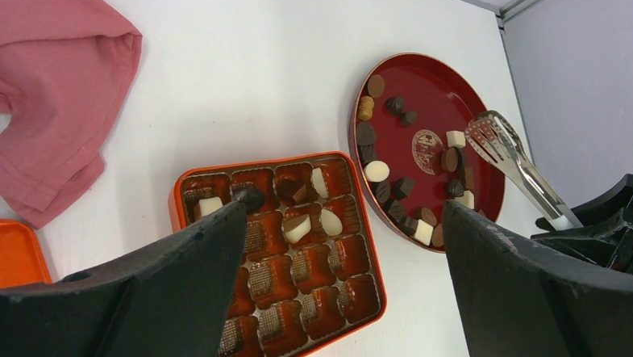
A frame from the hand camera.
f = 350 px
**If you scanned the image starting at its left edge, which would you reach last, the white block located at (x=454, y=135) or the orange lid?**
the white block

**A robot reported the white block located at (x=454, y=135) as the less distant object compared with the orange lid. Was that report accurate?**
no

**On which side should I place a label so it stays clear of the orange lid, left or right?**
right

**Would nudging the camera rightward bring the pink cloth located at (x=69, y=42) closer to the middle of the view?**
no

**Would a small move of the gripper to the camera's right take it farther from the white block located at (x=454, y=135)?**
no

